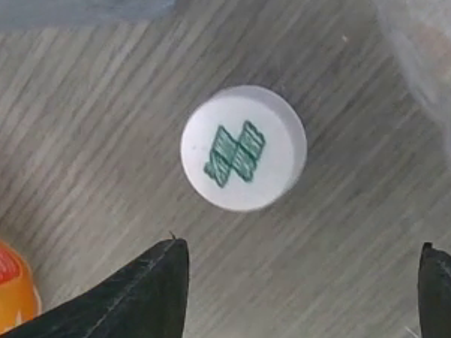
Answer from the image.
**Question:** Would a 2 in slot accommodate the white bottle cap seen at (244, 142) widthwise? (Y/N)
**Answer:** Y.

